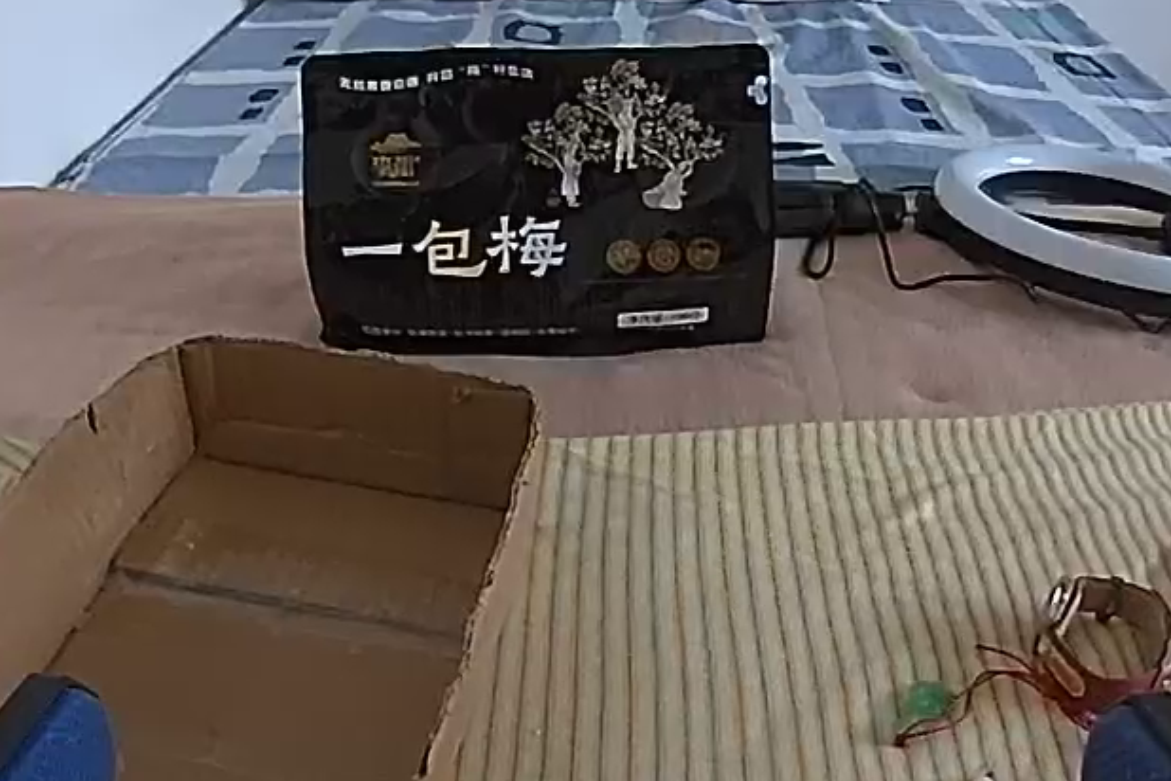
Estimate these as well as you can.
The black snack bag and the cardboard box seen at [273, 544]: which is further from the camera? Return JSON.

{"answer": "black snack bag"}

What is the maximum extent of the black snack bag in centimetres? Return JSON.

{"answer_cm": 23.6}

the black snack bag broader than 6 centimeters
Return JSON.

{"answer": true}

